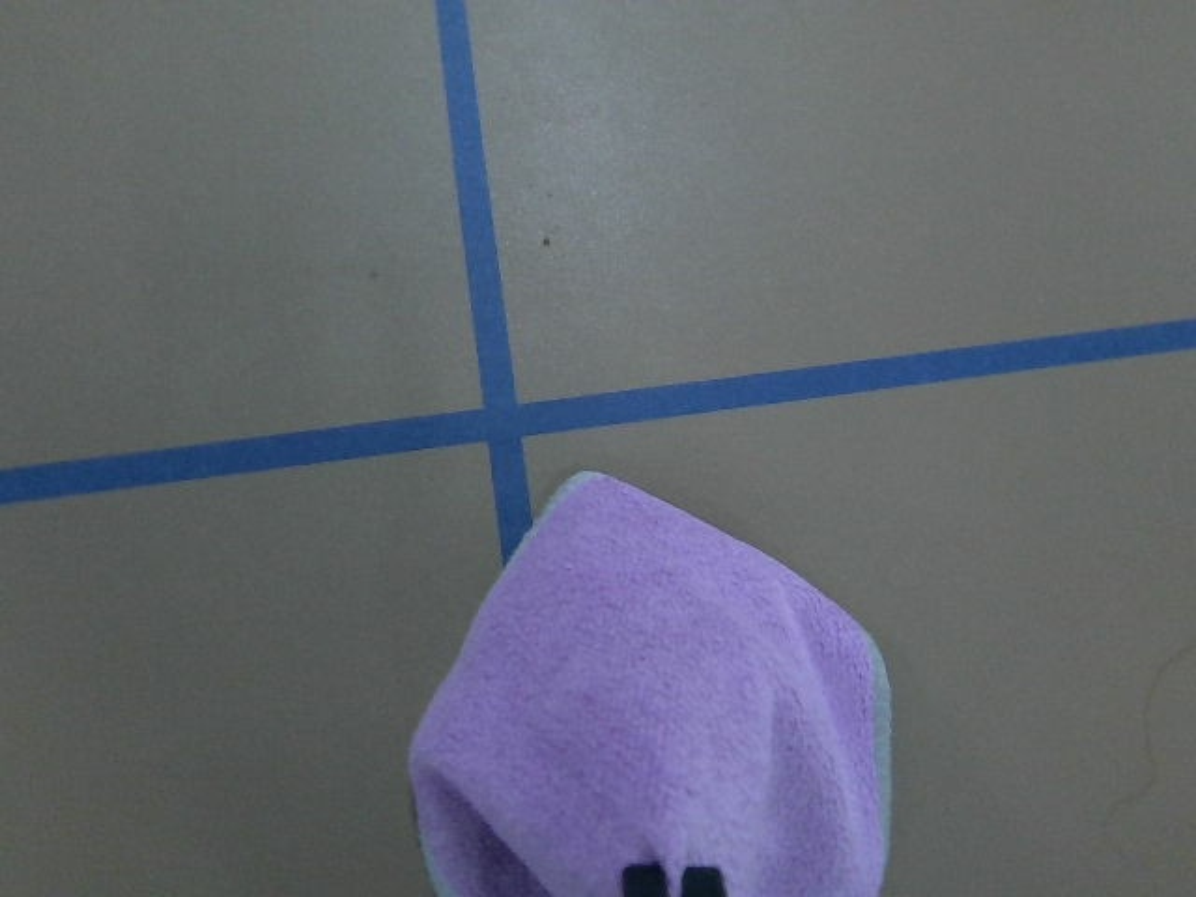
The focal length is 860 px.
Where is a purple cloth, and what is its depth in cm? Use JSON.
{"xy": [658, 699], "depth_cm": 19.1}
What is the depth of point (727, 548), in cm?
23.5
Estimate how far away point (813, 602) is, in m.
0.236
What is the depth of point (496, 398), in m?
0.259
